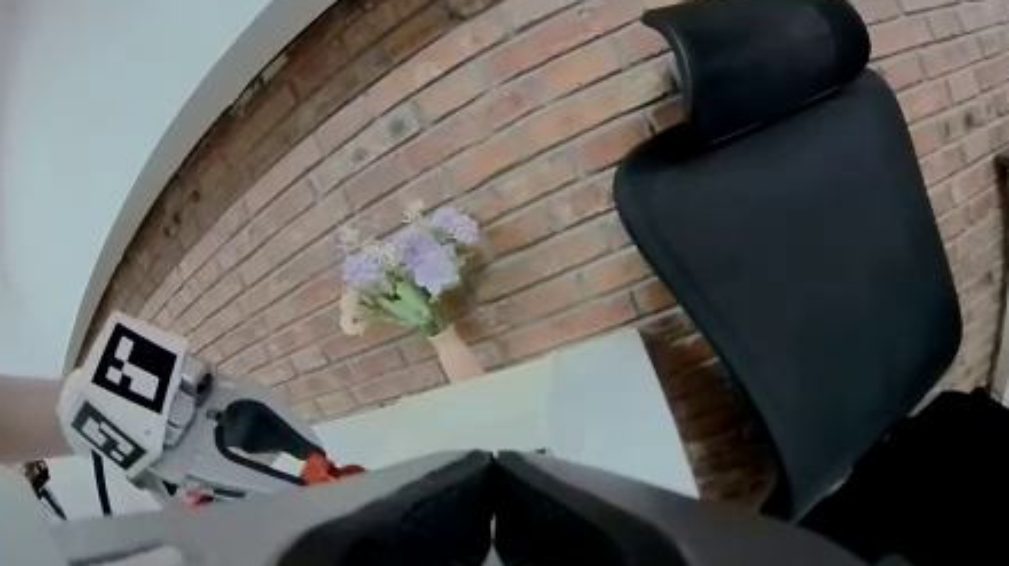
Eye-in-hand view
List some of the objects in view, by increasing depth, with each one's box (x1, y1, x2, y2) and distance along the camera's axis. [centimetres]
purple flower bouquet: [339, 206, 479, 337], 44.9 cm
pink vase: [429, 328, 484, 383], 55.0 cm

